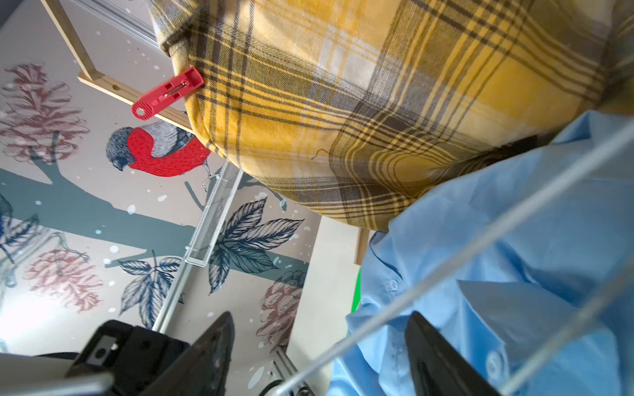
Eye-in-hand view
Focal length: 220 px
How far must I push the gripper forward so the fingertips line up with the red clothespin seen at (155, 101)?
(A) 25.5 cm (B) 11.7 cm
(B)

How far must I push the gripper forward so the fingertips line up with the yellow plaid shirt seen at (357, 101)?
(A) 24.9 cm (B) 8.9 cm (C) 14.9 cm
(C)

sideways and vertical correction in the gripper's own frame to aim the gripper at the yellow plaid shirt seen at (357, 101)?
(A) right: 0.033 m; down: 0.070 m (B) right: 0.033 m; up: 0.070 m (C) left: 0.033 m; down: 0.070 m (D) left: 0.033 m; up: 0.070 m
(B)

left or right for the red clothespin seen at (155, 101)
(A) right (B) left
(B)

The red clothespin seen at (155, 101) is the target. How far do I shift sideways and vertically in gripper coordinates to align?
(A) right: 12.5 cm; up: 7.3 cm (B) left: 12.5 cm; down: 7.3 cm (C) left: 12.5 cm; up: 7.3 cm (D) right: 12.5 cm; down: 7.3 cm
(C)

